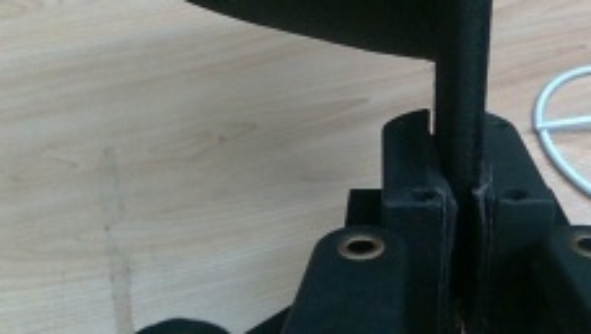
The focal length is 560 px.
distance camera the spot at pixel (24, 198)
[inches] ~12.3in
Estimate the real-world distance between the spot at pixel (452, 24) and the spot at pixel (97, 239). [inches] ~10.0in
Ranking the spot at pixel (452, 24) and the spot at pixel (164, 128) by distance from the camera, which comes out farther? The spot at pixel (164, 128)
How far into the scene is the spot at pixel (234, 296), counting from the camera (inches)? ~10.6in
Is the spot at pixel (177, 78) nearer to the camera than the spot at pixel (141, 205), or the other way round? The spot at pixel (141, 205)
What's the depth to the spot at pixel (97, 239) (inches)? ~11.6in
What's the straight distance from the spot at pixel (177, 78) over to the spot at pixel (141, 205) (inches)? ~4.0in
